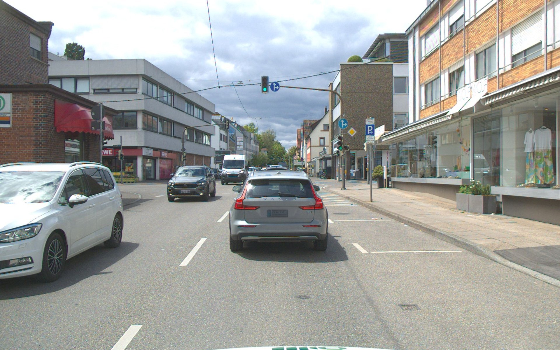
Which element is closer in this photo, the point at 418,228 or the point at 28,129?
the point at 418,228

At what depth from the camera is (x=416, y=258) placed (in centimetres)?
820

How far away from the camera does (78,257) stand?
24.4 ft

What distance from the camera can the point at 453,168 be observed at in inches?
770

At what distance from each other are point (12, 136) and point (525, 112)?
1672cm

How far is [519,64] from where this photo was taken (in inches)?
692

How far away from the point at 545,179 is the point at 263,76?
19189 millimetres

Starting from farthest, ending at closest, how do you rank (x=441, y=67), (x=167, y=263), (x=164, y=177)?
1. (x=164, y=177)
2. (x=441, y=67)
3. (x=167, y=263)

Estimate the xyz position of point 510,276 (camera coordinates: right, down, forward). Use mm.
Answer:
(3275, 1446, 6837)

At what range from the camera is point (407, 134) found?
22764mm

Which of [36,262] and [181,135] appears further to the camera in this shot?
[181,135]

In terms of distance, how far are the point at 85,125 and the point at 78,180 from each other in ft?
35.7

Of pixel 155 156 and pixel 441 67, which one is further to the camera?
pixel 155 156

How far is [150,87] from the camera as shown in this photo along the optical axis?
5540 cm

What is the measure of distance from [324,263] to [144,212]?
10.5 metres

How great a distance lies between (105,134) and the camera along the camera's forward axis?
19180 mm

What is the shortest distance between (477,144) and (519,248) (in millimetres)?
7959

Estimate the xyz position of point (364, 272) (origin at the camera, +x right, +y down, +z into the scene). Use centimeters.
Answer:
(121, 144, 712)

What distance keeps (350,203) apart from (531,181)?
8210mm

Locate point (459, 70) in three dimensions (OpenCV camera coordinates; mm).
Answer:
(8760, -4852, 23601)

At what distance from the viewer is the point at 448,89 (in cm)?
2432

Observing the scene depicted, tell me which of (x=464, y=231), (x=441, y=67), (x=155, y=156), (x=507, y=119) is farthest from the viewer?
(x=155, y=156)

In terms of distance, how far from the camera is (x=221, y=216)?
14936mm
